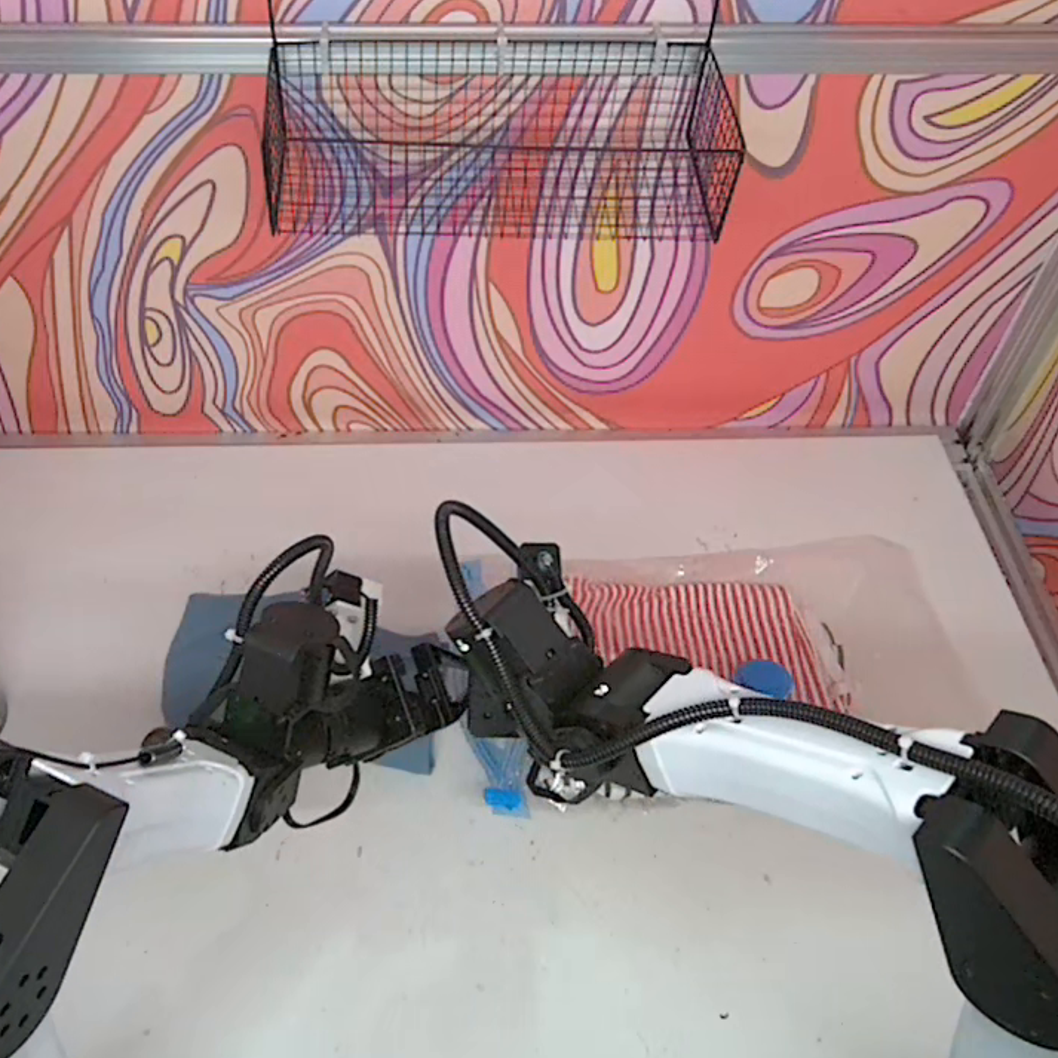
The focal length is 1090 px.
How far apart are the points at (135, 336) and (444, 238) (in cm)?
34.8
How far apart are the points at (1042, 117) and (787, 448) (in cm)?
41.1
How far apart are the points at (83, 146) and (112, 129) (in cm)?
3.3
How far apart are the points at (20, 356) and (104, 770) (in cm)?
74.2
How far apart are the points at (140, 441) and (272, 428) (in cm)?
15.4
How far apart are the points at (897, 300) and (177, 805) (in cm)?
91.5
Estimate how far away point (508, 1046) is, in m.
0.827
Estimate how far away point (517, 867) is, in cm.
91.6
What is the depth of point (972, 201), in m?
1.047
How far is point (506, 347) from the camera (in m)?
1.184
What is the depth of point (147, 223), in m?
1.065
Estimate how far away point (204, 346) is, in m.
1.172
